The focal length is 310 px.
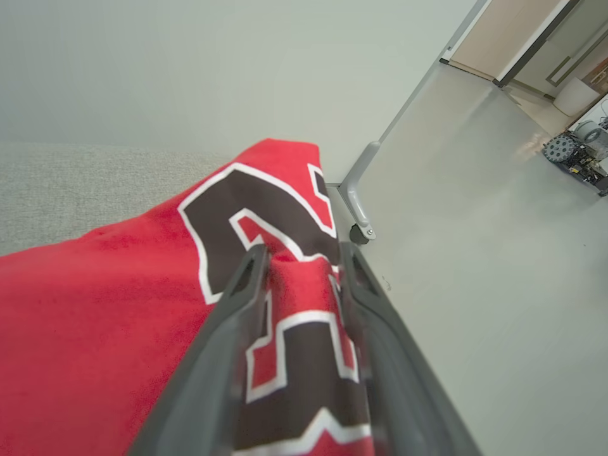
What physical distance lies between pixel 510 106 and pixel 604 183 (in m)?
1.089

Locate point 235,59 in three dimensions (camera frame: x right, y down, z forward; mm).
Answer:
(-121, -297, 540)

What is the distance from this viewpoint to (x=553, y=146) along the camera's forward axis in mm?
2414

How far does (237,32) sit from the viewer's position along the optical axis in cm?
50.7

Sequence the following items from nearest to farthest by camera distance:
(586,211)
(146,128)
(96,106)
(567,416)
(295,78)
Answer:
(96,106)
(146,128)
(295,78)
(567,416)
(586,211)

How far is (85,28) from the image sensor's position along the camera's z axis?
0.415 metres

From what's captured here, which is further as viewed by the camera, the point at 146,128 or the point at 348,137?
the point at 348,137

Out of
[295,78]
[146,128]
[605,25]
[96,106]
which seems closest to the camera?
[96,106]

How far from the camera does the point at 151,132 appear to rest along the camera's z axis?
1.903ft

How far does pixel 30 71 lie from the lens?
0.425 metres

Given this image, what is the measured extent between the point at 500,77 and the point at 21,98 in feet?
14.227

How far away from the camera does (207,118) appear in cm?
60.6

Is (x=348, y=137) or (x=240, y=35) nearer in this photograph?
(x=240, y=35)

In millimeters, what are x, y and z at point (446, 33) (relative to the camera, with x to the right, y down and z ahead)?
(306, -421, 673)

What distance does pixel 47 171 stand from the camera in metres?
0.252

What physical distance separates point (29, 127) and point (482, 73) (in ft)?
13.518

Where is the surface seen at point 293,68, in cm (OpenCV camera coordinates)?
(-2.1, -30.9, 60.0)

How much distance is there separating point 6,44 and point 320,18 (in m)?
0.477

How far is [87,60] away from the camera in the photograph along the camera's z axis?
44.6 cm

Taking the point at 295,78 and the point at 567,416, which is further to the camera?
the point at 567,416

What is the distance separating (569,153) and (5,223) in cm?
308.9

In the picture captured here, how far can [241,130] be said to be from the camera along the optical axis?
2.179ft

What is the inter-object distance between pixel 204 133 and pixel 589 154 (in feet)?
9.532
